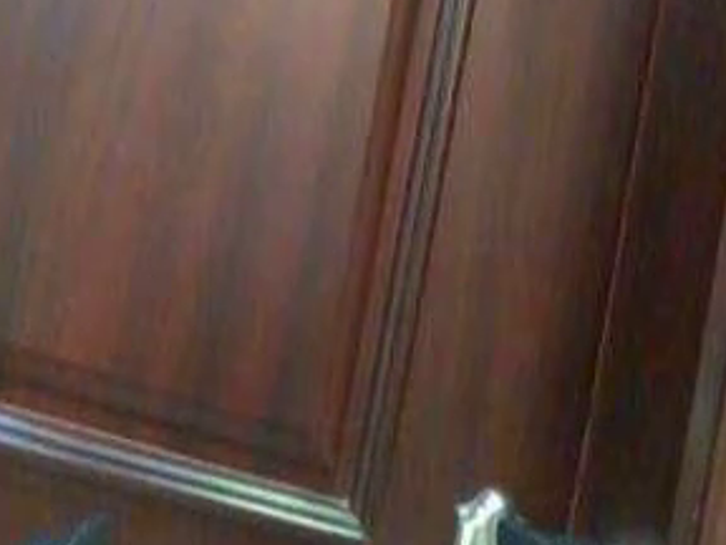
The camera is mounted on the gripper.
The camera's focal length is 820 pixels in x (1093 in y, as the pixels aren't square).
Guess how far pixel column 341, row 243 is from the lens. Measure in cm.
46.6 cm.
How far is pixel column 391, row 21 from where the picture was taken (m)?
0.471 m.
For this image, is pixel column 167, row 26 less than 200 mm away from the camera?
No.
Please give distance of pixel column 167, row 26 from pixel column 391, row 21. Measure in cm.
12.7 cm.
